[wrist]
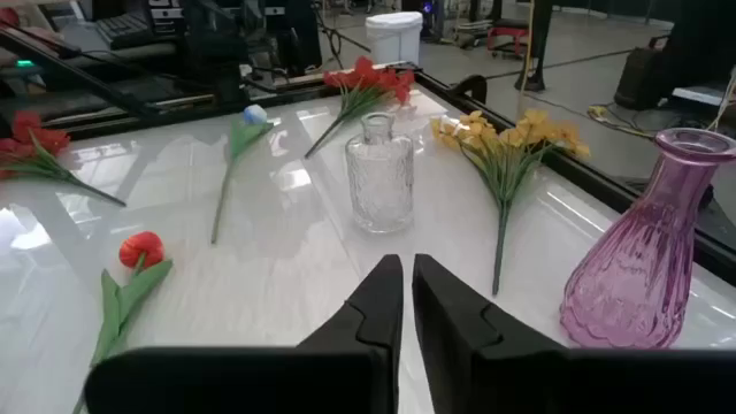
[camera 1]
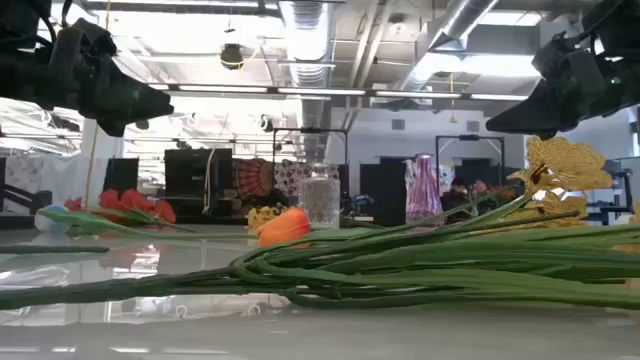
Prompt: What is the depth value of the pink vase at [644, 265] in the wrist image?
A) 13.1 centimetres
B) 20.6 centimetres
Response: B)

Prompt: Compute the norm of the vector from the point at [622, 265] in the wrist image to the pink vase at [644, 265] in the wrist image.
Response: 1.1 centimetres

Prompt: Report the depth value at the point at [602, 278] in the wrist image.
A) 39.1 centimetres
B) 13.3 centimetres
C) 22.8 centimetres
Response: C)

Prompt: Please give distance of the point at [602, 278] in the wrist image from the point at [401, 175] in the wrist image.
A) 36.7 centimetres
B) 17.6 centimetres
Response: B)

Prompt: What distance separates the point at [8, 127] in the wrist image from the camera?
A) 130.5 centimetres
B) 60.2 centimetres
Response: B)

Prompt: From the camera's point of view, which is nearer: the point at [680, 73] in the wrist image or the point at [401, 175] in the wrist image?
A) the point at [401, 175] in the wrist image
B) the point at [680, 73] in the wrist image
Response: A)

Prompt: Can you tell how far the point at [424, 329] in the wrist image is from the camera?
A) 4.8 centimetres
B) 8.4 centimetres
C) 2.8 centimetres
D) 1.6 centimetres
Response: B)

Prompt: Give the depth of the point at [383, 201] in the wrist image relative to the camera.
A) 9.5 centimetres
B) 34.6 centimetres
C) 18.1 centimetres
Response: B)

